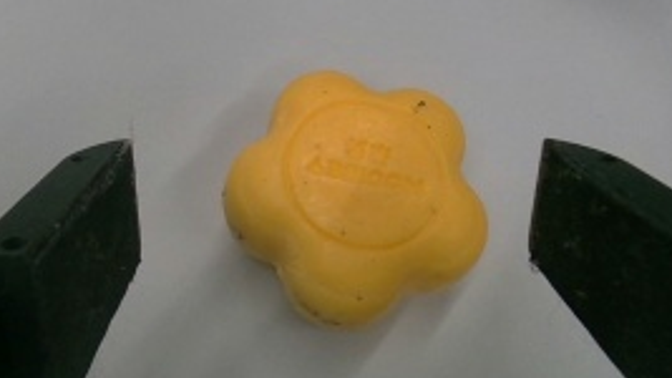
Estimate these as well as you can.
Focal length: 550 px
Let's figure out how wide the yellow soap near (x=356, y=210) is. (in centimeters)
6.0 cm
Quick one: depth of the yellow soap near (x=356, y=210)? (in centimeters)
12.3 cm
